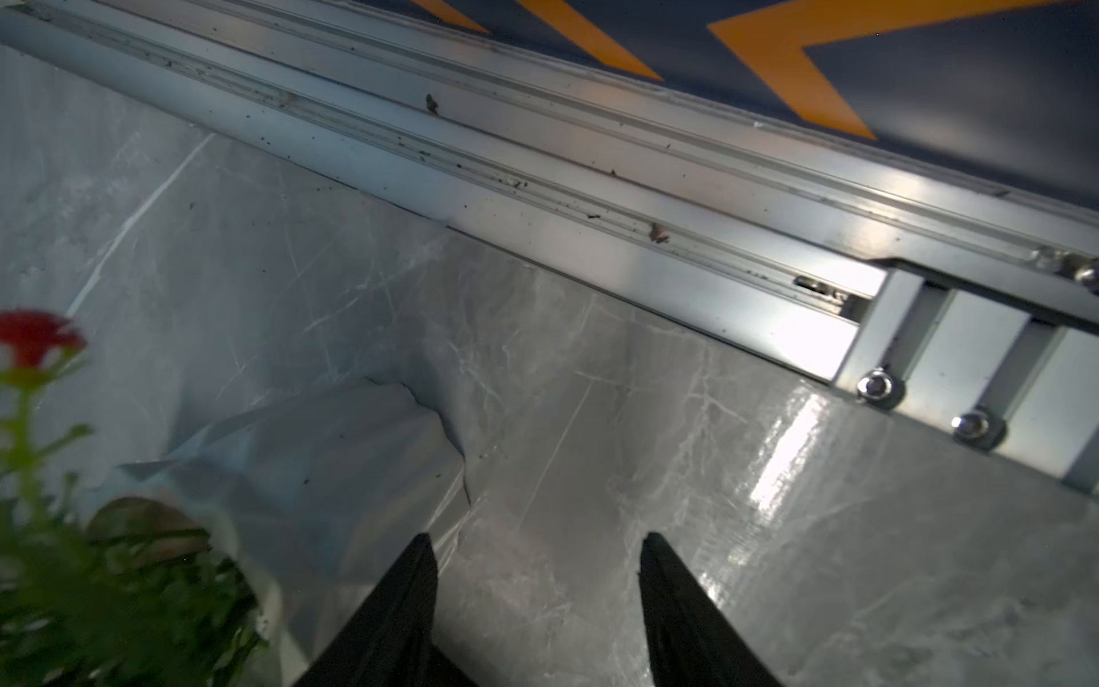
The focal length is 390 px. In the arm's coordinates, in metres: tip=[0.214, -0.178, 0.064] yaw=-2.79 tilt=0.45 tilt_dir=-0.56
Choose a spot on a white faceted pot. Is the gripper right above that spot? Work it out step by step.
White faceted pot: at (311, 482)
Spot straight below the gripper: (580, 459)
Error right in the picture ≈ -0.063 m
Error up in the picture ≈ 0.010 m, after correcting for the viewing angle (in raw pixels, the point is below the landing spot)
Picture right, in the arm's axes = (cos(yaw), sin(yaw)) = (cos(-2.79), sin(-2.79)) = (-0.939, -0.344)
Picture up, in the arm's axes = (-sin(yaw), cos(yaw)) = (0.344, -0.939)
Move = error right · picture right + error up · picture up = -0.063 · (-0.939, -0.344) + 0.010 · (0.344, -0.939) = (0.063, 0.012) m
Target = tip + move = (0.214, -0.178) + (0.063, 0.012) = (0.277, -0.166) m
Length of the move = √(0.063² + 0.012²) = 0.064 m
Lined up (within 0.02 m)? 0.064 ≥ 0.02, so no
